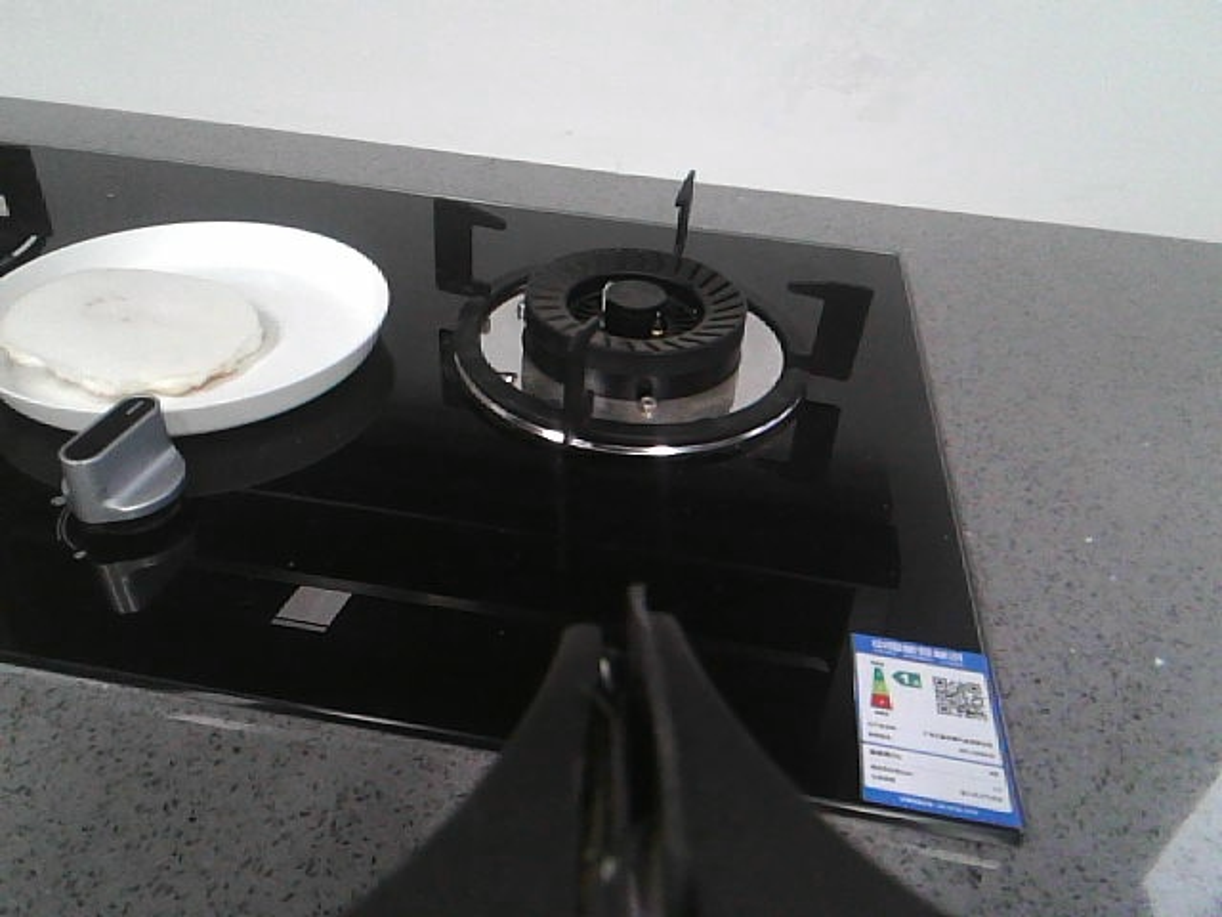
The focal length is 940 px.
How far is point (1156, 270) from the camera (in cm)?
63.3
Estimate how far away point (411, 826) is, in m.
0.27
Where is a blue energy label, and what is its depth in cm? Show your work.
Pixel: (934, 726)
Endpoints: (858, 737), (1002, 728)
Size in the image = √((1002 - 858)² + (737 - 728)²) = 144 px
Physical size ≈ 4.8 cm
Depth = focal length · physical size / size in the image = 940 · 4.8 / 144 = 31.3 cm
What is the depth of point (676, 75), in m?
0.67
